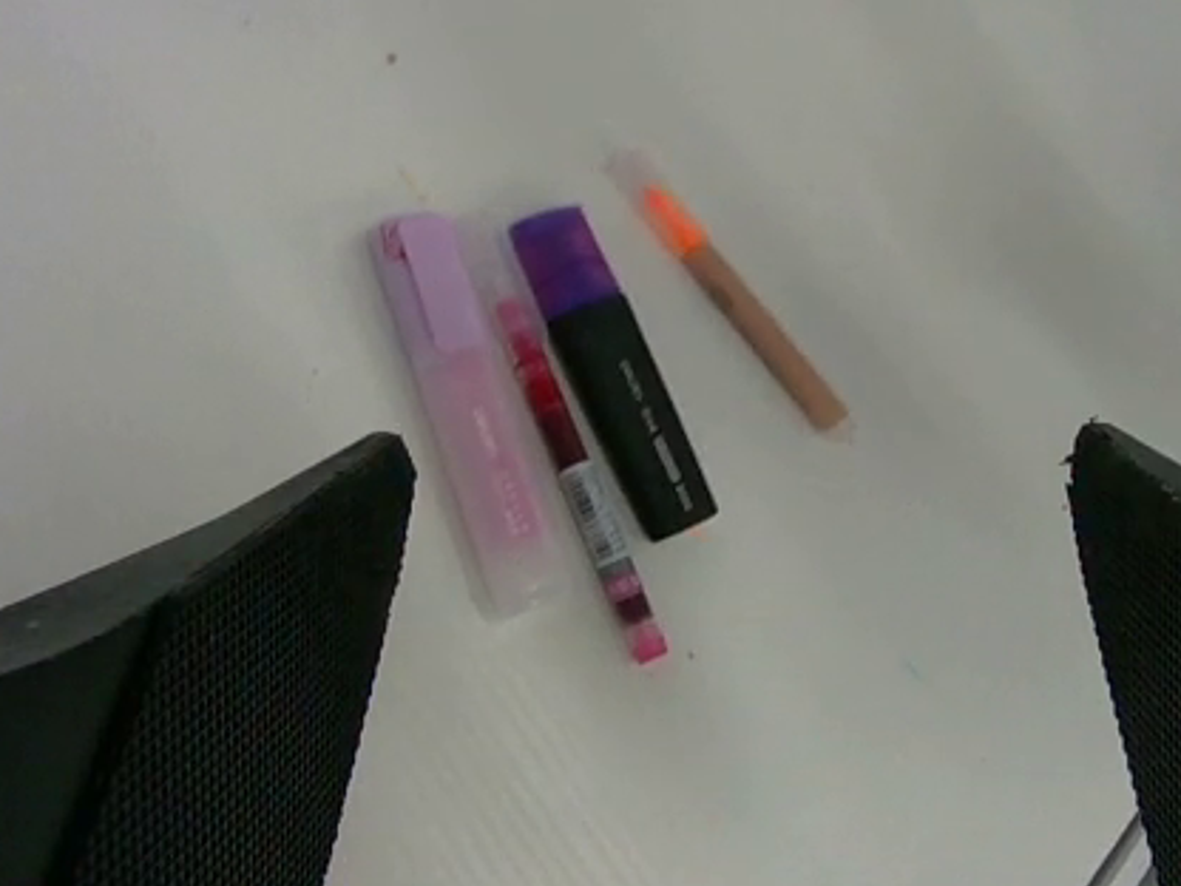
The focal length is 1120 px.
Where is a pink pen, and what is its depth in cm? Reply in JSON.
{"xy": [424, 274], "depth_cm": 32.1}
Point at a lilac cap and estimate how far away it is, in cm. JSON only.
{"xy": [555, 245], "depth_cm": 33.8}
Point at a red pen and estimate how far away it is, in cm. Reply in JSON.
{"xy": [580, 481], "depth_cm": 31.8}
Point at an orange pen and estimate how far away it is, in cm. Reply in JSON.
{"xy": [677, 225], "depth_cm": 37.3}
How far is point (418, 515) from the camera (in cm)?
29.7
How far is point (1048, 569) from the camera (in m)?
0.405
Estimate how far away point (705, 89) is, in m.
0.414
